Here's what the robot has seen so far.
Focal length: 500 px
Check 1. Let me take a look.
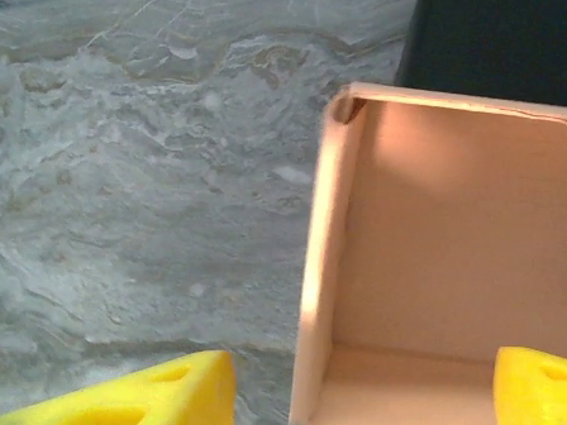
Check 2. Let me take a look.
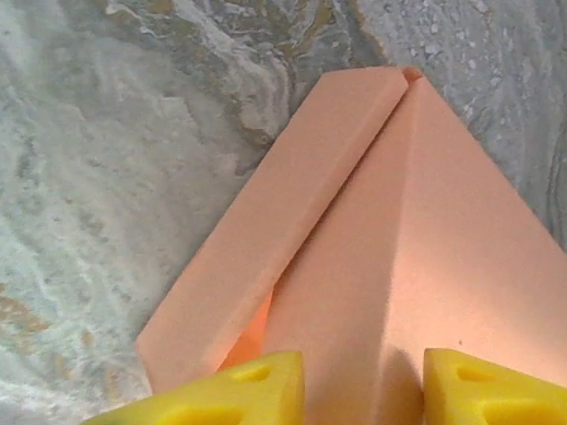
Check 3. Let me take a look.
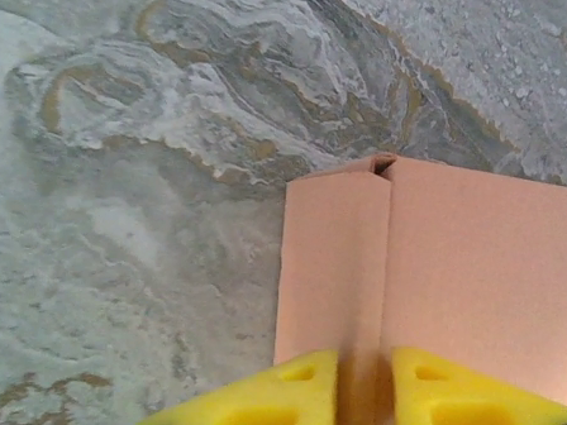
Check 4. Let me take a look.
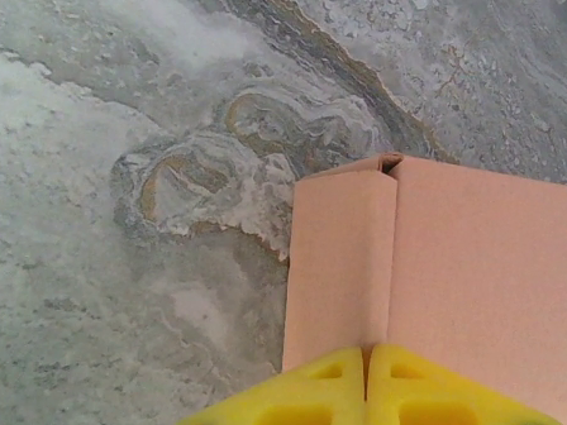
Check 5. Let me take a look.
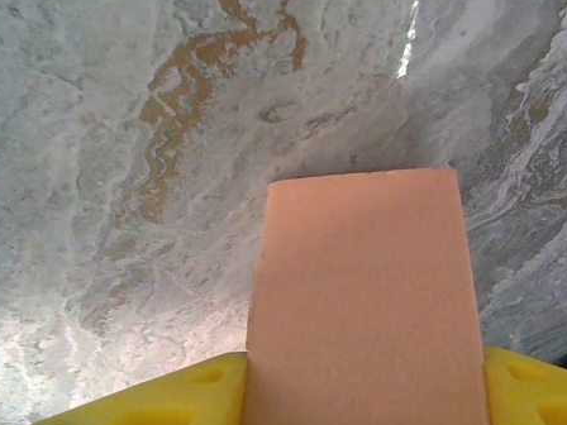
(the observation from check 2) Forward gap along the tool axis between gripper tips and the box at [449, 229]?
Approx. 0.042 metres.
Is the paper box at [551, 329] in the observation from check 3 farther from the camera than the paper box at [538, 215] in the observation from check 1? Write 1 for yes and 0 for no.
0
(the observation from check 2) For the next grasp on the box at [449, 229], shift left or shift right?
Right.
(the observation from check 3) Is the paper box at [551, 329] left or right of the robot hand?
Right.
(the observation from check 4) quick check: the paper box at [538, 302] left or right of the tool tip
Right.
